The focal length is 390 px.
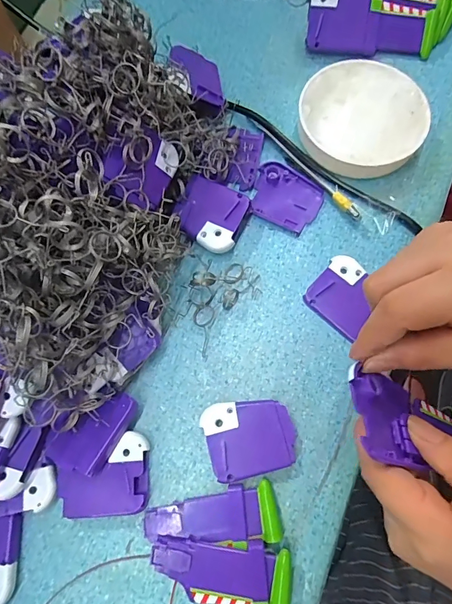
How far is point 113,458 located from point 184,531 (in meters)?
0.069

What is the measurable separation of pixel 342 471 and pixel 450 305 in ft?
0.501

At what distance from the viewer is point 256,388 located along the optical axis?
29.1 centimetres

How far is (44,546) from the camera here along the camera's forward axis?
26.3 cm

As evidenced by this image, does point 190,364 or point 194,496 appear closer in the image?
point 194,496

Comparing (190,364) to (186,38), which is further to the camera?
(186,38)

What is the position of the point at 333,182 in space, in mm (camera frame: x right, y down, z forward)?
(91, -101, 331)

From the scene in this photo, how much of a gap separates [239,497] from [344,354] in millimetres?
128

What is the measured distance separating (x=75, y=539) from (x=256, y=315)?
205 mm

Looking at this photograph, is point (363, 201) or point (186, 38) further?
point (186, 38)

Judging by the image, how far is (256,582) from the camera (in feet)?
0.792

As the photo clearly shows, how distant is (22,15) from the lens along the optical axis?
0.375 meters

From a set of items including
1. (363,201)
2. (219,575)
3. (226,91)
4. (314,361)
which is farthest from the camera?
(226,91)

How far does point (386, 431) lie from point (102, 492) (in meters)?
0.189

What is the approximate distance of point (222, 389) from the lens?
292mm

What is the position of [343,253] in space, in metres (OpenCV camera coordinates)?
(0.097, -0.040, 0.321)

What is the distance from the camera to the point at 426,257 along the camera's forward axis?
0.627 ft

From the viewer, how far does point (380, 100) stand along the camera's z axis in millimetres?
339

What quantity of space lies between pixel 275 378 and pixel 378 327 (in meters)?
0.115

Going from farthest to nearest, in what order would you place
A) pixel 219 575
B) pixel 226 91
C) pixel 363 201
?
1. pixel 226 91
2. pixel 363 201
3. pixel 219 575

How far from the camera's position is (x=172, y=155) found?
0.301 meters

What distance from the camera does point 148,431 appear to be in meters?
0.284

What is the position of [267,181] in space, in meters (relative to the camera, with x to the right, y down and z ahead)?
(0.036, -0.104, 0.338)
